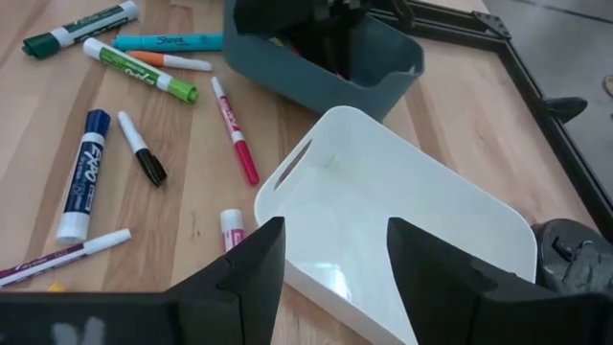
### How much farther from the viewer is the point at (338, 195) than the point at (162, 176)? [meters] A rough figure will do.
0.04 m

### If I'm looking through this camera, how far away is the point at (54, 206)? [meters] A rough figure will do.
0.24 m

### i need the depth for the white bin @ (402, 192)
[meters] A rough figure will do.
0.30 m

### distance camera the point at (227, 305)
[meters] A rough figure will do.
0.05 m

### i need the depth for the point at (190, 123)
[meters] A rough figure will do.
0.31 m

